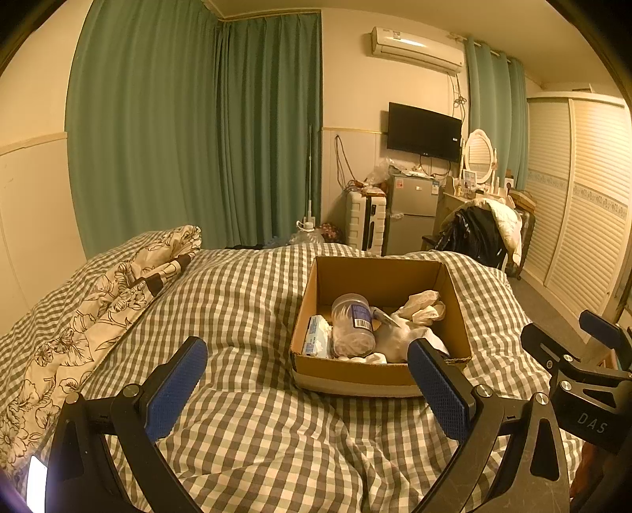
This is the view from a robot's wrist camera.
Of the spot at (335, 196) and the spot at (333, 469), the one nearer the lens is the spot at (333, 469).
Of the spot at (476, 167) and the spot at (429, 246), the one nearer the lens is the spot at (429, 246).
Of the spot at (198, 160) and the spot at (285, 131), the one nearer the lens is the spot at (198, 160).
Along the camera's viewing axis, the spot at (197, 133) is 1.49m out.
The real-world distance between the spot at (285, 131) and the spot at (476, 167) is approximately 1.82m.
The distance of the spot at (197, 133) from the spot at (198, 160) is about 0.22m.
